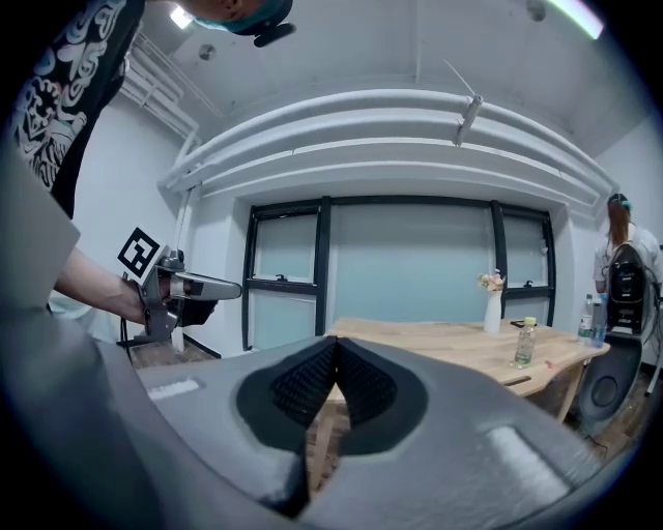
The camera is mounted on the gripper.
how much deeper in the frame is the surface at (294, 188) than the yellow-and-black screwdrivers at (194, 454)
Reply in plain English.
I can't tell, because I don't see any yellow-and-black screwdrivers.

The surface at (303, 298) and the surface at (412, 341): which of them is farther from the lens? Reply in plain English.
Of the surface at (303, 298) and the surface at (412, 341), the more distant from the viewpoint is the surface at (303, 298).

